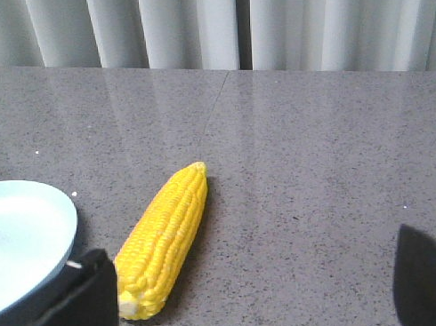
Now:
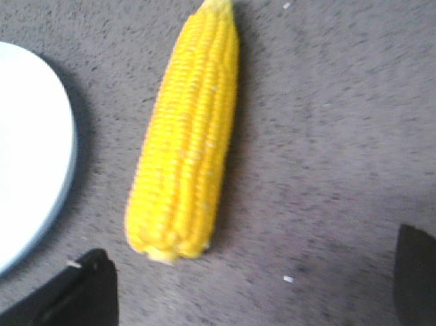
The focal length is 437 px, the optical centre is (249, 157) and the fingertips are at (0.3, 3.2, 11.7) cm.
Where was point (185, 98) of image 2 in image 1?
[167, 204]
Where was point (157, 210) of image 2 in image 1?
[135, 261]
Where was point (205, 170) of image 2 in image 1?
[174, 247]
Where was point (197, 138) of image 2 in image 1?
[172, 226]
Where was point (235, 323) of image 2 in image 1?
out of view
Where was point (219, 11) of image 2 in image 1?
[197, 170]
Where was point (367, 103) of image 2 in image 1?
[291, 234]
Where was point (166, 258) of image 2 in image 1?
[132, 303]
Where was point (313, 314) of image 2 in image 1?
out of view
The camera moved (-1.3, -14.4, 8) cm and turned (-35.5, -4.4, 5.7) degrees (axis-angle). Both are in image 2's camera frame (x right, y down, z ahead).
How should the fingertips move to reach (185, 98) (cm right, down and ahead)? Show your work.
Match in image 1: (167, 204)
Lens distortion: small
With the camera's turn undone = (167, 204) rotated by (35.5, 4.4, -5.7) degrees = (184, -79)
Shift in y = -79 - 98 = -177 px
Pixels from centre = -79 - 157 = -236 px
Depth = (focal length * move down - pixels from centre * move ahead) / shift = (437 * (-14.4) - (-236) * 8) / (-177) = (-6292.8 - (-1888)) / (-177) = -4404.8 / (-177) = 24.9 cm
Right of the camera = (x - centre x) * depth / focal length = (185 - 249) * 24.9 / 437 = -3.6 cm
Down from the camera = (y - centre y) * depth / focal length = (98 - 157) * 24.9 / 437 = -3.4 cm
From the fingertips = (right, down, depth) - fingertips = (-3.6, -3.4, 24.9) - (0.3, 3.2, 11.7) = (-3.9, -6.6, 13.2) cm
Between the fingers? no
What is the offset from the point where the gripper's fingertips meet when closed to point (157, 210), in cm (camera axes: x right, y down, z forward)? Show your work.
Match in image 1: (135, 261)
Lens distortion: small
With the camera's turn undone = (135, 261) rotated by (35.5, 4.4, -5.7) degrees = (164, -10)
Shift in y = -10 - 210 = -220 px
Pixels from centre = -10 - 157 = -167 px
Depth = (focal length * move down - pixels from centre * move ahead) / shift = (437 * (-14.4) - (-167) * 8) / (-220) = (-6292.8 - (-1336)) / (-220) = -4956.8 / (-220) = 22.5 cm
Right of the camera = (x - centre x) * depth / focal length = (157 - 249) * 22.5 / 437 = -4.7 cm
Down from the camera = (y - centre y) * depth / focal length = (210 - 157) * 22.5 / 437 = 2.7 cm
From the fingertips = (right, down, depth) - fingertips = (-4.7, 2.7, 22.5) - (0.3, 3.2, 11.7) = (-5.0, -0.5, 10.8) cm
Between the fingers? no
